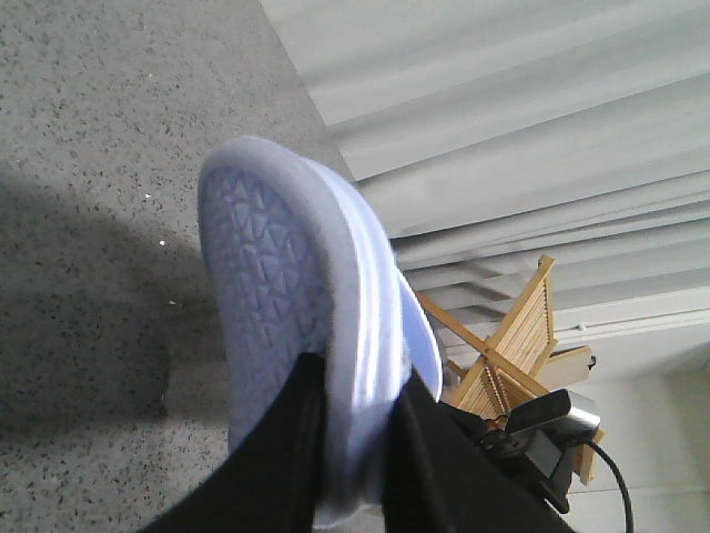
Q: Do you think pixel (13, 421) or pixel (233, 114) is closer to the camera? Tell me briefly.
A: That would be pixel (13, 421).
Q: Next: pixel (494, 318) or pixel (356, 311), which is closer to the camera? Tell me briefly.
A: Pixel (356, 311) is closer to the camera.
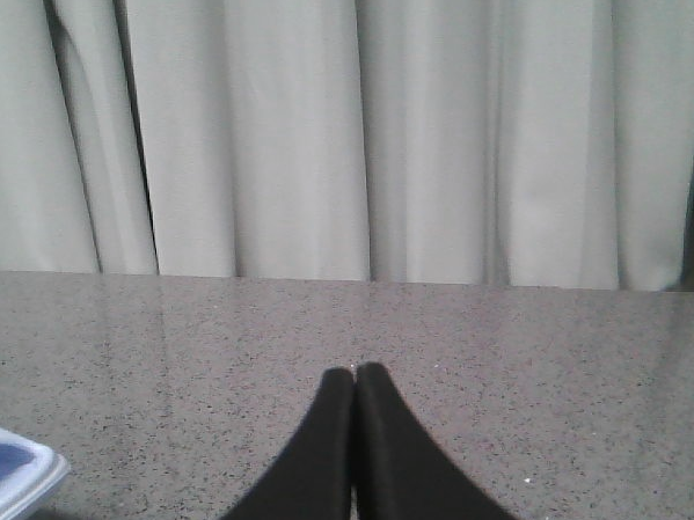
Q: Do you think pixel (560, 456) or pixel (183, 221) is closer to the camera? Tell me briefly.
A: That would be pixel (560, 456).
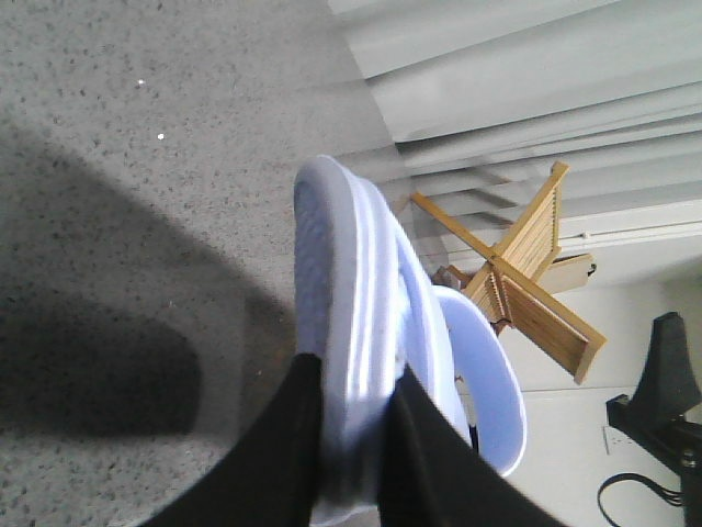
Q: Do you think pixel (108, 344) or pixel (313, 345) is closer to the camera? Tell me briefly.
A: That would be pixel (313, 345).
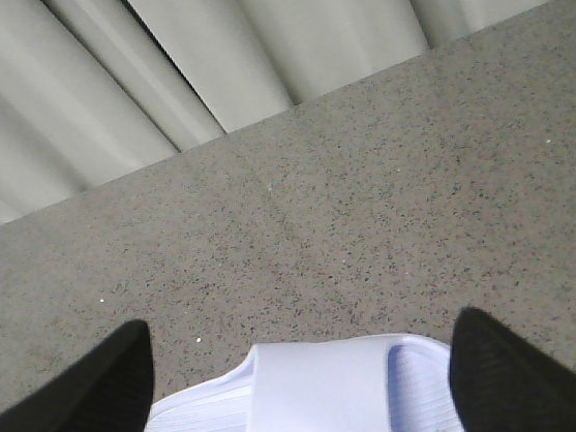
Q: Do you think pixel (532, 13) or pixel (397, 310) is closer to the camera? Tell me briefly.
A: That would be pixel (397, 310).
